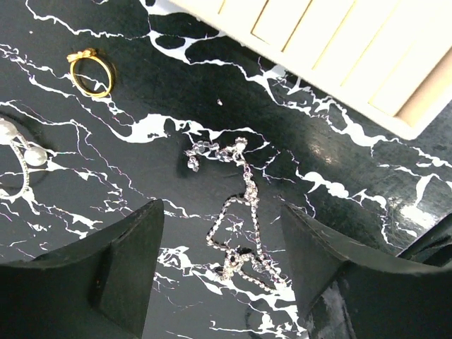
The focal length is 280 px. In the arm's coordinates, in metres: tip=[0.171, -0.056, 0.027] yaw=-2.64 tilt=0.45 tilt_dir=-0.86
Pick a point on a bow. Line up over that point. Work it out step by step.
Bow: at (92, 73)
Going straight down, the gripper lands at: (227, 189)
Offset right in the picture: about -0.073 m
Offset up in the picture: about 0.066 m
Picture right, in the arm's axes = (cos(yaw), sin(yaw)) = (cos(-2.64), sin(-2.64)) = (-0.877, -0.481)
Picture up, in the arm's axes = (-sin(yaw), cos(yaw)) = (0.481, -0.877)
Move = offset right * picture right + offset up * picture up = -0.073 * (-0.877, -0.481) + 0.066 * (0.481, -0.877) = (0.096, -0.023) m
Target = tip + move = (0.171, -0.056) + (0.096, -0.023) = (0.267, -0.079) m
Length of the move = sqrt(0.096^2 + (-0.023)^2) = 0.099 m
Already lined up (within 0.02 m)? 0.099 >= 0.02, so no
